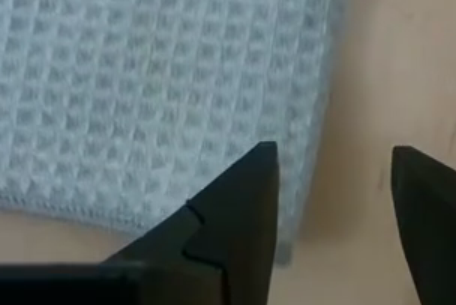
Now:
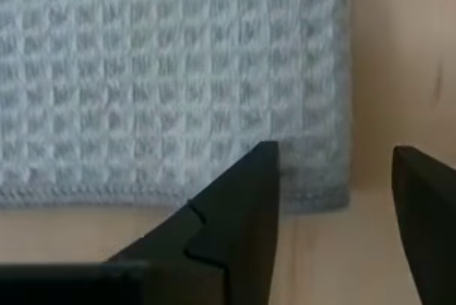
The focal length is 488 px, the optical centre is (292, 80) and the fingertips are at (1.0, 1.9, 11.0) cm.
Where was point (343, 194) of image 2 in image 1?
[294, 252]
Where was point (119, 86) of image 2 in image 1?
[124, 125]
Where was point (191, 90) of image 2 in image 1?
[184, 141]
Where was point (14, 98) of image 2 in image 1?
[30, 116]
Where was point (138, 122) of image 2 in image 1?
[132, 158]
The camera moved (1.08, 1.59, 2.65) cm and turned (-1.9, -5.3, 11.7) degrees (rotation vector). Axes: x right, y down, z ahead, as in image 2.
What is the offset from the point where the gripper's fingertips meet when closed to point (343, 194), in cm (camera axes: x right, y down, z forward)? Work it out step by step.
Same point in image 1: (294, 252)
Lens distortion: small
With the camera's turn undone = (294, 252) rotated by (1.9, 5.3, -11.7) degrees = (372, 227)
Shift in y = 227 - 194 = 33 px
Pixels from centre = 227 - 80 = 147 px
Depth = (focal length × move down - pixels from centre × move ahead) / shift = (488 × 1.59 - 147 × 2.65) / 33 = (775.92 - 389.55) / 33 = 386.37 / 33 = 11.7 cm
Right of the camera = (x - centre x) × depth / focal length = (343 - 292) × 11.7 / 488 = 1.2 cm
Down from the camera = (y - centre y) × depth / focal length = (194 - 80) × 11.7 / 488 = 2.7 cm
From the fingertips = (right, down, depth) - fingertips = (1.2, 2.7, 11.7) - (1.0, 1.9, 11.0) = (0.2, 0.8, 0.7) cm
Between the fingers? maybe
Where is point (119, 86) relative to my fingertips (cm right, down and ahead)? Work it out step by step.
Same point in image 1: (124, 125)
Lens distortion: small
With the camera's turn undone = (124, 125) rotated by (1.9, 5.3, -11.7) degrees = (184, 135)
Shift in x = 184 - 119 = 65 px
Pixels from centre = 184 - 292 = -108 px
Depth = (focal length × move right - pixels from centre × move ahead) / shift = (488 × 1.08 - (-108) × 2.65) / 65 = (527.04 - (-286.2)) / 65 = 813.24 / 65 = 12.5 cm
Right of the camera = (x - centre x) × depth / focal length = (119 - 292) × 12.5 / 488 = -4.4 cm
Down from the camera = (y - centre y) × depth / focal length = (86 - 80) × 12.5 / 488 = 0.2 cm
From the fingertips = (right, down, depth) - fingertips = (-4.4, 0.2, 12.5) - (1.0, 1.9, 11.0) = (-5.4, -1.7, 1.5) cm
Between the fingers? no
